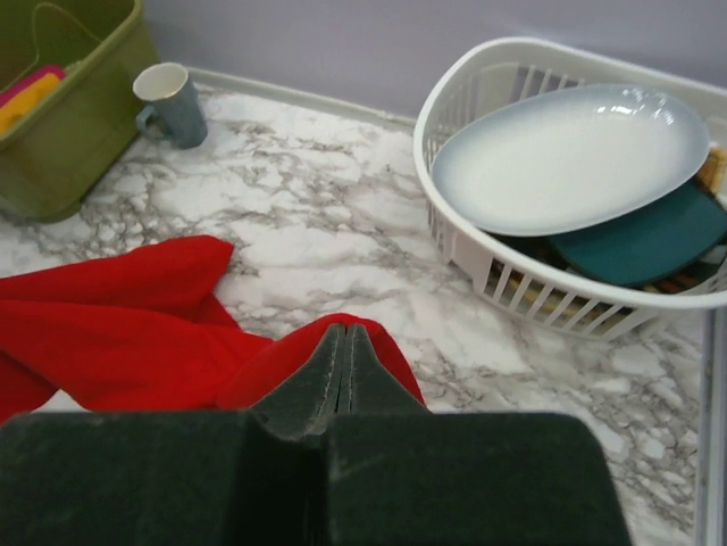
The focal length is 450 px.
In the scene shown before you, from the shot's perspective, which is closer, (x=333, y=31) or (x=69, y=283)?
(x=69, y=283)

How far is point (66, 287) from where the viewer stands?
0.457 meters

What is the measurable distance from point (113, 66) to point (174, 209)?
0.223 metres

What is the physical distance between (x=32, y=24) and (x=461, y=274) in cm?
84.2

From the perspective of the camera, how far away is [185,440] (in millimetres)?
33

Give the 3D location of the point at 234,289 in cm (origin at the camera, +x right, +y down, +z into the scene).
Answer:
(-17.9, 1.9, 60.6)

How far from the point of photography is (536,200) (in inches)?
19.29

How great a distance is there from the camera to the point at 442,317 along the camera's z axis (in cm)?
56.7

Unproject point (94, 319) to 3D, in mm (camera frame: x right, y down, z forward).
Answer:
(-262, 42, 426)

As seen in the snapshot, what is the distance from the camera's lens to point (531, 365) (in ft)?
1.736

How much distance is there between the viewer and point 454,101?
586 millimetres

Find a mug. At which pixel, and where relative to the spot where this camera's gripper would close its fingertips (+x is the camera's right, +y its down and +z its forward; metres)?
(172,100), offset (-0.279, -0.275, 0.499)

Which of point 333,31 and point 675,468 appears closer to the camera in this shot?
point 675,468

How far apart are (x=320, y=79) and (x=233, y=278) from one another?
0.384 metres

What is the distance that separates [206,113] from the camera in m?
0.787

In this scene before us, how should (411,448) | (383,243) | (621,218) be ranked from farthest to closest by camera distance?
1. (383,243)
2. (621,218)
3. (411,448)

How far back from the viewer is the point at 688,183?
48.5 centimetres

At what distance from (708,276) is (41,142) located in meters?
0.803
